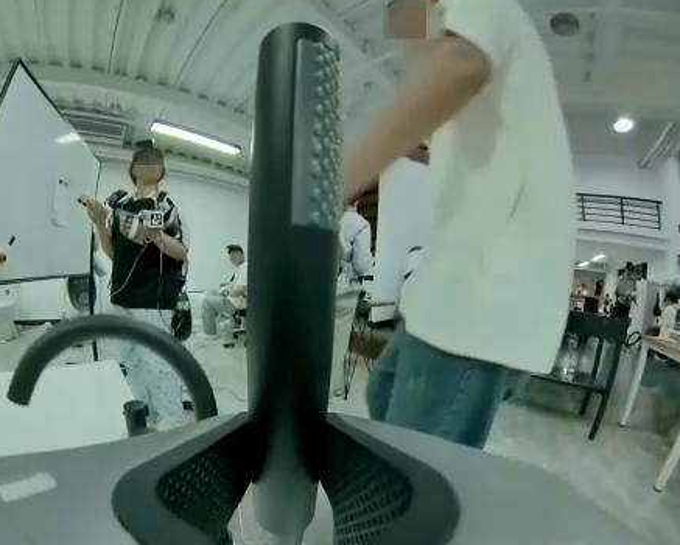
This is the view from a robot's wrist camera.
Q1. Which one is closer to the lens, the point at (112, 408) or the point at (227, 181), in this image? Use a full sentence.
A1. Measured from the camera, the closer of the point at (112, 408) and the point at (227, 181) is the point at (112, 408).

Q2. how far the point at (347, 86) from the point at (198, 332)
No need to be exact. Use a full sentence.
A2. The point at (347, 86) and the point at (198, 332) sit about 3.4 m from each other.

Q3. the point at (347, 86) further from lens than the point at (385, 293)
A3. No.

Q4. Which is nearer to the camera, would you say: the point at (198, 332) or the point at (350, 327)? Use a full sentence.
A4. From the camera's viewpoint, the closer of the point at (198, 332) and the point at (350, 327) is the point at (350, 327).

Q5. the depth at the point at (341, 329)? No need to be exact. Use a full sentence.
A5. The depth of the point at (341, 329) is 1.4 m.

Q6. Quick check: how far is the point at (385, 293) from the point at (112, 408)? No need to be exact. Use a full sentence.
A6. The segment joining the point at (385, 293) and the point at (112, 408) has a length of 2.8 m.

Q7. Between the point at (341, 329) and the point at (227, 181), how far is it? No need to be exact. Use a full sentence.
A7. Measured in 3D, the distance from the point at (227, 181) to the point at (341, 329) is 3.5 m.

